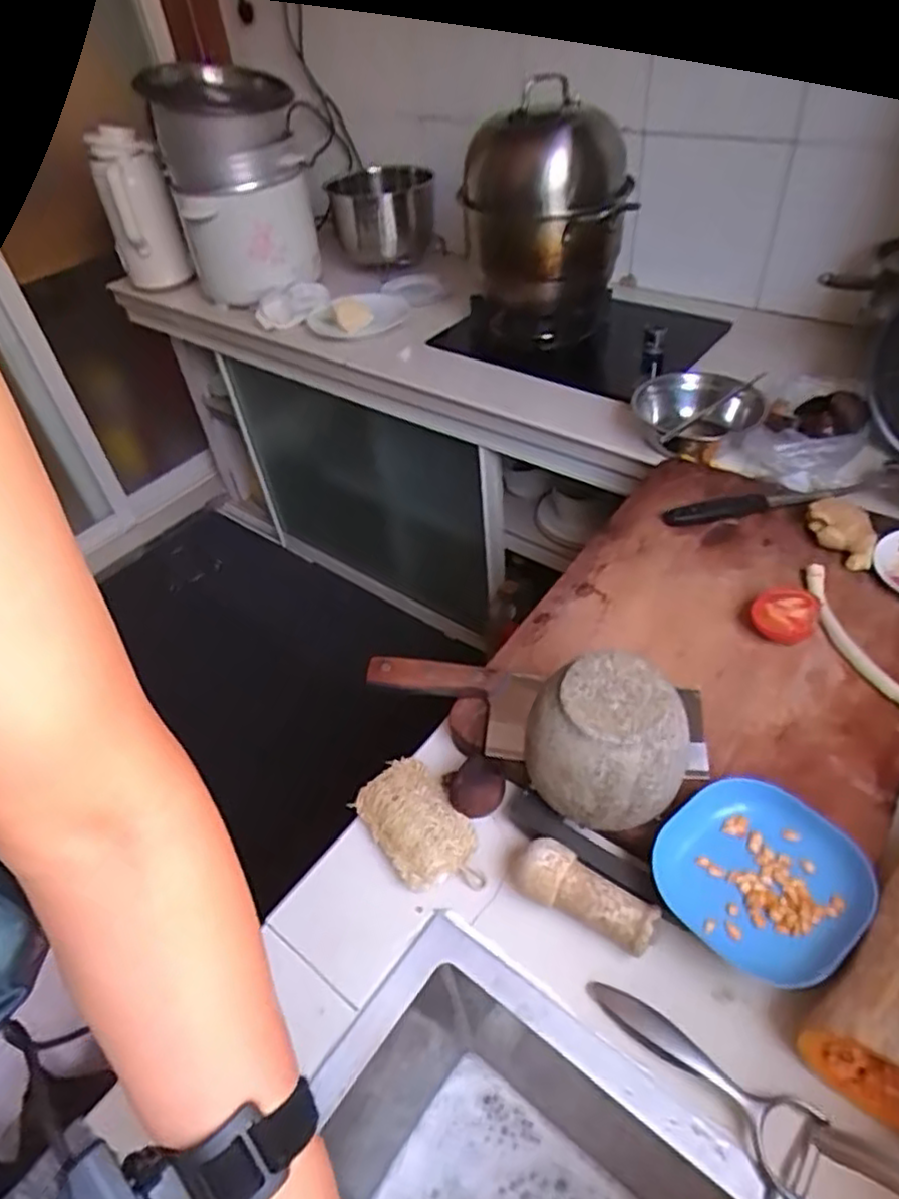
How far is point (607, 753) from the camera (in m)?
0.478
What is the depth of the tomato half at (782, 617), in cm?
63.8
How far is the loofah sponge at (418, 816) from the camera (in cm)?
56.6
